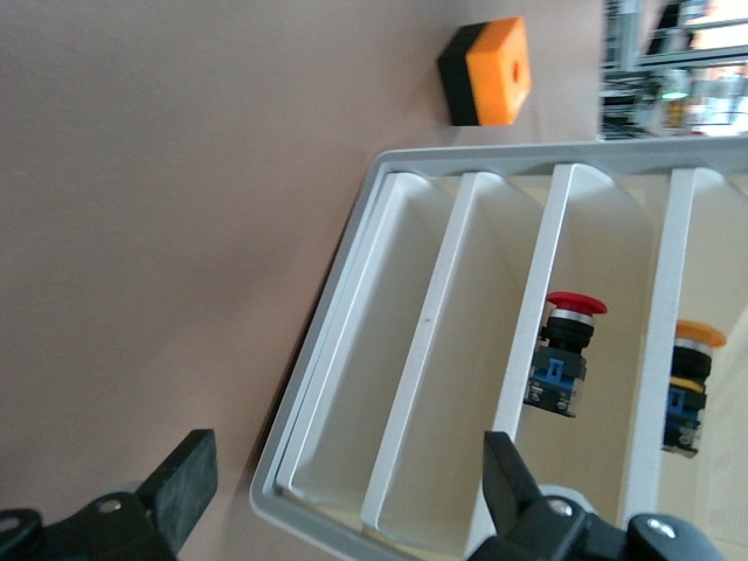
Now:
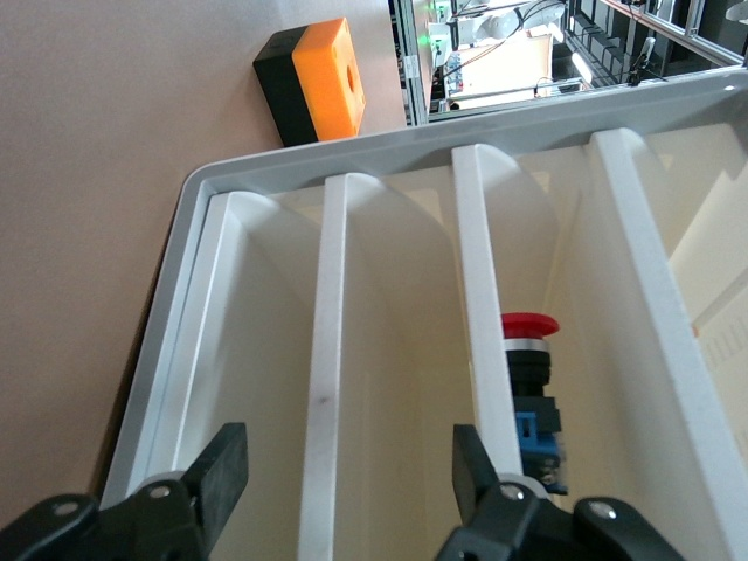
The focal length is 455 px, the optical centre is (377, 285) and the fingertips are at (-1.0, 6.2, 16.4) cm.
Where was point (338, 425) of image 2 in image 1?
[434, 336]
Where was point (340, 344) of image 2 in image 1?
[446, 289]
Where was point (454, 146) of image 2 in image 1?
[557, 163]
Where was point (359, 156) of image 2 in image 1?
[489, 161]
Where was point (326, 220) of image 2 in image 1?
[456, 205]
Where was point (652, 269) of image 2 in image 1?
[666, 284]
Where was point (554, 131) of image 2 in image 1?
[643, 162]
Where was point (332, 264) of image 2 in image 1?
[453, 237]
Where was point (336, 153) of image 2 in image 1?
[474, 156]
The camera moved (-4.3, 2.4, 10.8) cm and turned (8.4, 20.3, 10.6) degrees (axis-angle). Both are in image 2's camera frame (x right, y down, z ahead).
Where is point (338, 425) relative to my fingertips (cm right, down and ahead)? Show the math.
Same point in image 1: (434, 336)
Lens distortion: small
Without the rotation = (434, 336) rotated by (-8.4, -20.3, -10.6) degrees = (286, 410)
Shift in x = 286 - 338 = -52 px
Pixels from centre = 286 - 377 = -91 px
Depth = (focal length * move right - pixels from centre * move ahead) / shift = (455 * (-4.3) - (-91) * 10.8) / (-52) = (-1956.5 - (-982.8)) / (-52) = -973.7 / (-52) = 18.7 cm
Right of the camera = (x - centre x) * depth / focal length = (338 - 377) * 18.7 / 455 = -1.6 cm
Down from the camera = (y - centre y) * depth / focal length = (425 - 285) * 18.7 / 455 = 5.8 cm
Offset = (right, down, depth) - fingertips = (-1.6, 5.8, 18.7) - (-1.0, 6.2, 16.4) = (-0.6, -0.4, 2.3) cm
Would the fingertips close on that exact spot? no
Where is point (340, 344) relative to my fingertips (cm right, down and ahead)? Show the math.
Same point in image 1: (446, 289)
Lens distortion: small
Without the rotation = (446, 289) rotated by (-8.4, -20.3, -10.6) degrees = (289, 359)
Shift in x = 289 - 340 = -51 px
Pixels from centre = 289 - 377 = -88 px
Depth = (focal length * move right - pixels from centre * move ahead) / shift = (455 * (-4.3) - (-88) * 10.8) / (-51) = (-1956.5 - (-950.4)) / (-51) = -1006.1 / (-51) = 19.7 cm
Right of the camera = (x - centre x) * depth / focal length = (340 - 377) * 19.7 / 455 = -1.6 cm
Down from the camera = (y - centre y) * depth / focal length = (344 - 285) * 19.7 / 455 = 2.6 cm
Offset = (right, down, depth) - fingertips = (-1.6, 2.6, 19.7) - (-1.0, 6.2, 16.4) = (-0.6, -3.6, 3.3) cm
Would the fingertips close on that exact spot? no
